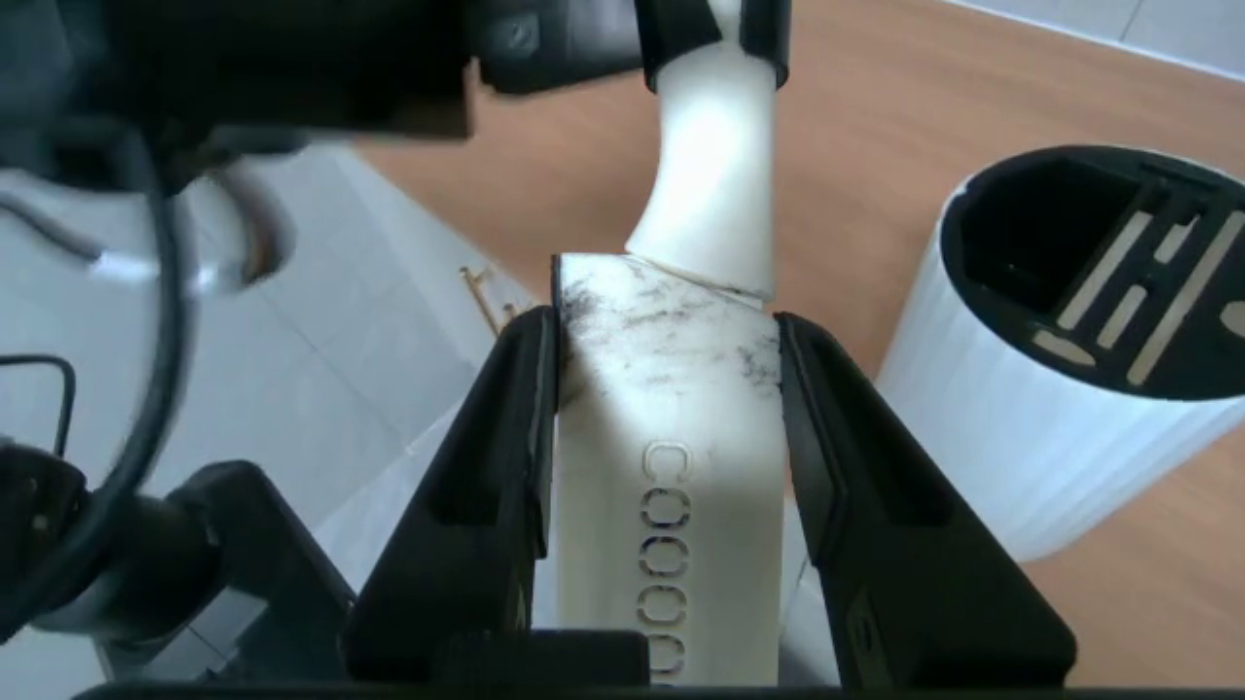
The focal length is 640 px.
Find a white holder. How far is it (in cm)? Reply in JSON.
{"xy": [1053, 428], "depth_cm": 27.4}
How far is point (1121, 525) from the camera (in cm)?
40.6
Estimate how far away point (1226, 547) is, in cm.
39.1
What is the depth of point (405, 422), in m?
1.343
